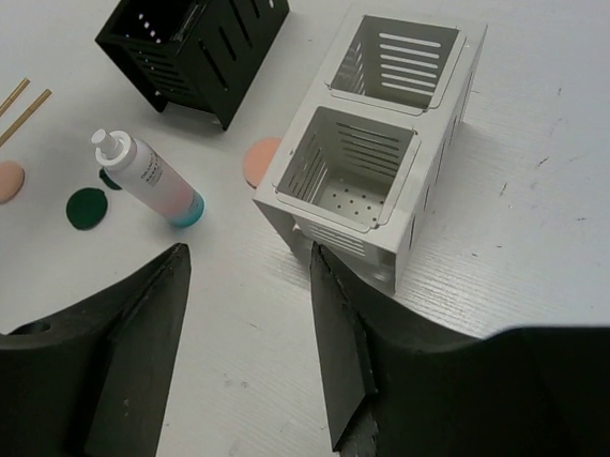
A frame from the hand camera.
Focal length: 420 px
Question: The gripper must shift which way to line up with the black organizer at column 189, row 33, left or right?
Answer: Looks like left.

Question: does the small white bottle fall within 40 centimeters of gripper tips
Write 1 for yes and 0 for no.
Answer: 1

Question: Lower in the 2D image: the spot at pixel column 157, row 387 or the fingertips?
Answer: In the 2D image, the spot at pixel column 157, row 387 appears lower than the fingertips.

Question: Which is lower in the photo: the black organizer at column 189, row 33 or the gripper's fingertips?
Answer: The gripper's fingertips are lower in the photo.

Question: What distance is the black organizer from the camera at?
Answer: Its depth is about 38.6 centimeters.

